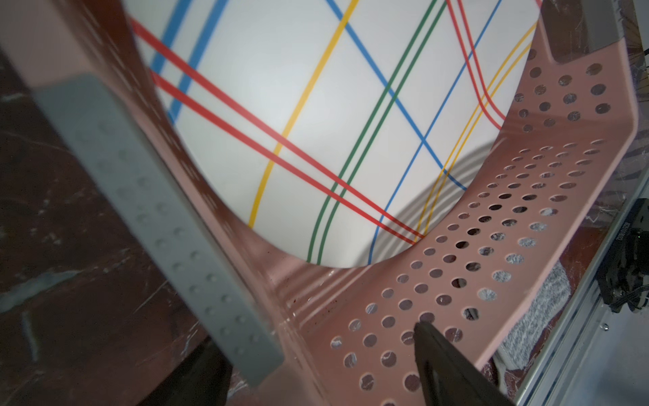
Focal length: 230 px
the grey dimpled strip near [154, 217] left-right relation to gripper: Left.
